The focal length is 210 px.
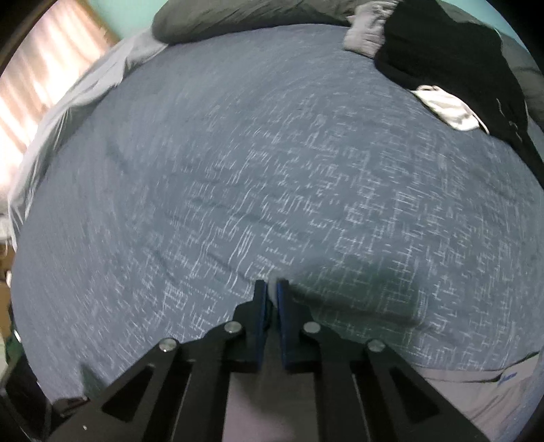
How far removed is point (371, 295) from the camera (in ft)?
0.42

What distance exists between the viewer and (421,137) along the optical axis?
0.17 meters

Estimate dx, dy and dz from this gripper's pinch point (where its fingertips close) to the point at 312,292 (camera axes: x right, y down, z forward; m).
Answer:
(0.028, 0.004, 0.008)

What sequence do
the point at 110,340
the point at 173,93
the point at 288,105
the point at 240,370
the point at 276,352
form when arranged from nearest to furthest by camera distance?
1. the point at 240,370
2. the point at 276,352
3. the point at 110,340
4. the point at 288,105
5. the point at 173,93

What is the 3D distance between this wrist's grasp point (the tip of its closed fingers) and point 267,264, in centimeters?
2.7

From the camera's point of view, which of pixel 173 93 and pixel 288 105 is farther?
pixel 173 93

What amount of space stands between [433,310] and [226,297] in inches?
6.23

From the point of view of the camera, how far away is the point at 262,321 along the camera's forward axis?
89 mm

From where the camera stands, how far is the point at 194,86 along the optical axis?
0.941 ft

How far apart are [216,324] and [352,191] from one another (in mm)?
149

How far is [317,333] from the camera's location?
7.4 centimetres

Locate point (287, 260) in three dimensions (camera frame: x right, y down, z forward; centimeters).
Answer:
(1.2, 1.9, 15.0)

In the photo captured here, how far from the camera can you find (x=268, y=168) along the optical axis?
18.3cm

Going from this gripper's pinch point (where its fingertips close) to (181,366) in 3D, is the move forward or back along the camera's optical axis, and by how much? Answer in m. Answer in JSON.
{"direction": "back", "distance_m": 0.068}

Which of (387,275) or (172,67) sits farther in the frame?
(172,67)

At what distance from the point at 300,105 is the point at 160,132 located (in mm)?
199

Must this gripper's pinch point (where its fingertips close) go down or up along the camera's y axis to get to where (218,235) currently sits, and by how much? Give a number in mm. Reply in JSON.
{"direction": "up", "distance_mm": 35}

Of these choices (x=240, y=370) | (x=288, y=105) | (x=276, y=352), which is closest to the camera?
(x=240, y=370)

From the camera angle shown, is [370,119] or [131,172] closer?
[370,119]

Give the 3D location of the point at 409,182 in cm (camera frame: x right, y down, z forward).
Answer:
(12.4, -4.6, 15.4)

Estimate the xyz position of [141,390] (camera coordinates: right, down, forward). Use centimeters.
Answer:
(-4.6, 5.6, 4.7)

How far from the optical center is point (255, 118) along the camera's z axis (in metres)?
0.21

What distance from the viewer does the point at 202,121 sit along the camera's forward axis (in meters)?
0.23

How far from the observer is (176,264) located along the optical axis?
16.6 centimetres

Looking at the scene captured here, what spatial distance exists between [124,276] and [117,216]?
81 mm

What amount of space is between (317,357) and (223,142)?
0.698 feet

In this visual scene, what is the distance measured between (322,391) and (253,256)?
115 mm
